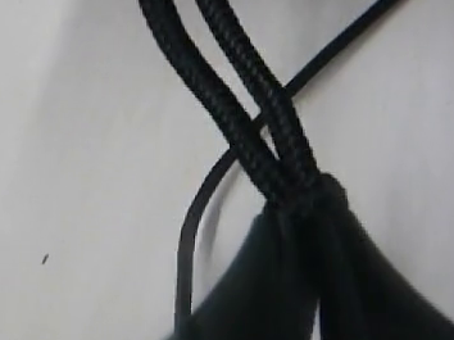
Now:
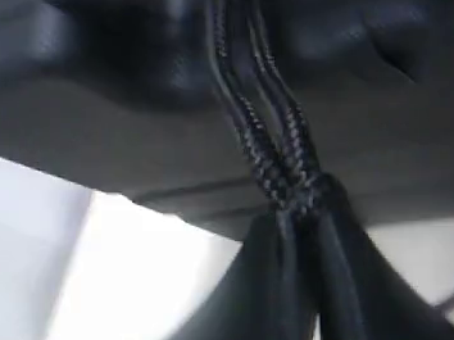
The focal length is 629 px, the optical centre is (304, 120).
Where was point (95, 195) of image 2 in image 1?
out of view
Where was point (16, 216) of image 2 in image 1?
out of view
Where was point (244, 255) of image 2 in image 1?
on the gripper
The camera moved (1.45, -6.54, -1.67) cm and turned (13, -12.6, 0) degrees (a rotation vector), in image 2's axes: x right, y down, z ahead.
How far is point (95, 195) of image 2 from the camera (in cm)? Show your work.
Match in image 1: out of view, so can't triangulate
Depth ~ 45.0 cm
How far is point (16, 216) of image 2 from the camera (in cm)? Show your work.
Match in image 1: out of view, so can't triangulate
Depth ~ 40.4 cm
